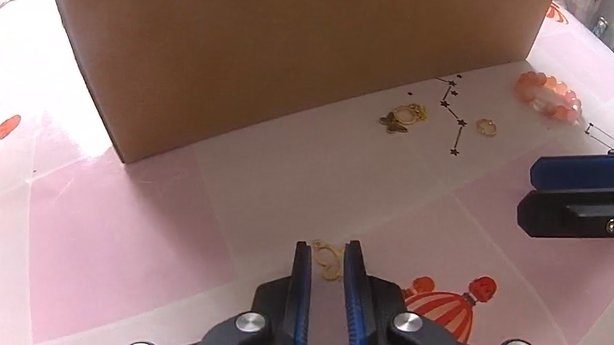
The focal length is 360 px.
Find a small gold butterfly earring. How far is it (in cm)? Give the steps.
Position in the image: (327, 257)
Edge pixels: (326, 280), (327, 242)
Size in the image = sqrt((327 - 326)^2 + (280 - 242)^2) = 38 px
Actual size: about 1.6 cm
Distance = focal length * actual size / size in the image = 360 * 1.6 / 38 = 15.2 cm
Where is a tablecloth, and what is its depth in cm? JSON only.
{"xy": [88, 242], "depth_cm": 13.5}
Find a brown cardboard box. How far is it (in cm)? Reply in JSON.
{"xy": [299, 11], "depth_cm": 14.2}
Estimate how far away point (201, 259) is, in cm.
13.7
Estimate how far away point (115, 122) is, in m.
0.141
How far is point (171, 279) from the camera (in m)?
0.130
